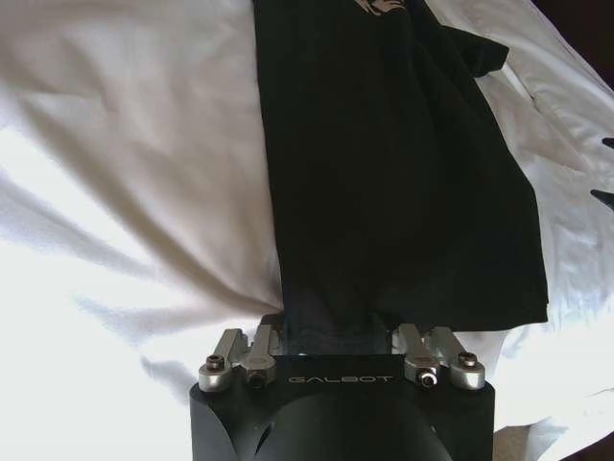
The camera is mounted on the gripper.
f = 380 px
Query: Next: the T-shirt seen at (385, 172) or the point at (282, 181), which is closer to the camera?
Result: The point at (282, 181)
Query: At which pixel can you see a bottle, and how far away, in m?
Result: Bottle not found
